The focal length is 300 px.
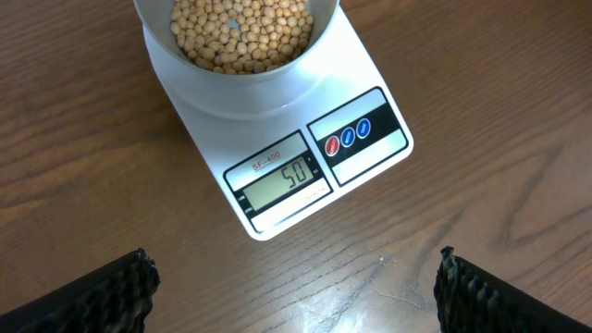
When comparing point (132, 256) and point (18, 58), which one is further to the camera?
point (18, 58)

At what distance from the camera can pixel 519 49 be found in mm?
275

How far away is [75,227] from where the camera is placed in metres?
0.231

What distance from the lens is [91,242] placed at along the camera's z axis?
0.231 meters

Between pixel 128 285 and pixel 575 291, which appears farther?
pixel 575 291

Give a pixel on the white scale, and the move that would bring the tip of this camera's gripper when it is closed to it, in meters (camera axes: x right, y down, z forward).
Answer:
(364, 64), offset (0.054, -0.115, 0.143)

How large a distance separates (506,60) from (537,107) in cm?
5.2

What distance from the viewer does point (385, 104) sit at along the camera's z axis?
23.9 cm

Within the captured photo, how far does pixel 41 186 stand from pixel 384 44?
304 mm

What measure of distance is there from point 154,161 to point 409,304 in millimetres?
240

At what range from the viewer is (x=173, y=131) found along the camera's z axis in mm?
243

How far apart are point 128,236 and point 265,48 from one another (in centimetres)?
17.7

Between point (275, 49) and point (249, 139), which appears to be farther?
point (249, 139)

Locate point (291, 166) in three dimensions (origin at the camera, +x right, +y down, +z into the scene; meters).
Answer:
(-0.005, 0.000, 0.230)

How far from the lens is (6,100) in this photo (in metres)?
0.234

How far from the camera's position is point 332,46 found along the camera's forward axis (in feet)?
0.753

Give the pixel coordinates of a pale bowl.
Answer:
[231, 88]

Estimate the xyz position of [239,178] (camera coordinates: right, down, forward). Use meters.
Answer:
(-0.044, 0.008, 0.224)

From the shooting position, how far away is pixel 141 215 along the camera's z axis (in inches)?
9.28
